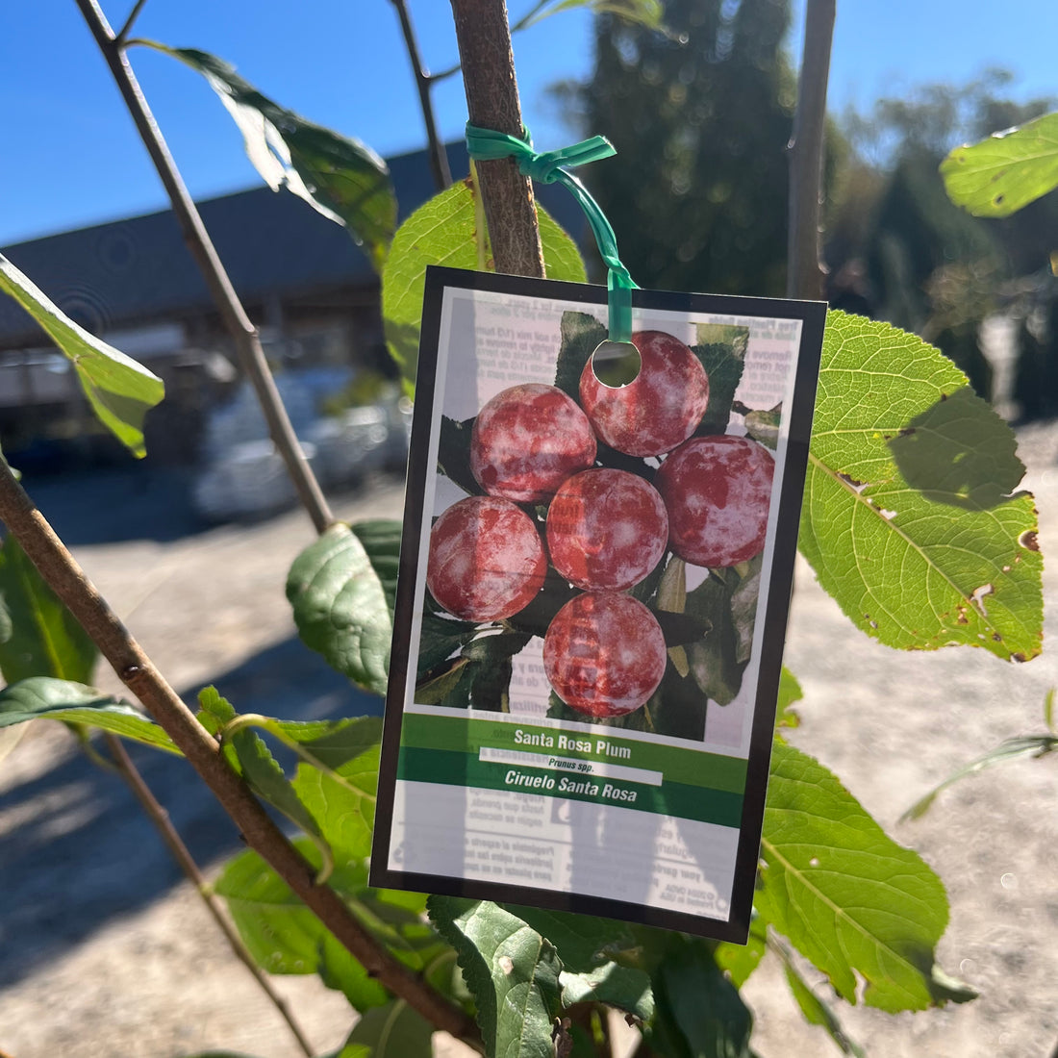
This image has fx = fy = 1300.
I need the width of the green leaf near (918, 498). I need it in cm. 6.0
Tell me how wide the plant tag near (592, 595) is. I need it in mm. 92
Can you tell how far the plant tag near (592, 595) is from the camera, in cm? 31.4
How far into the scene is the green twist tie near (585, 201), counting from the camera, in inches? 12.5
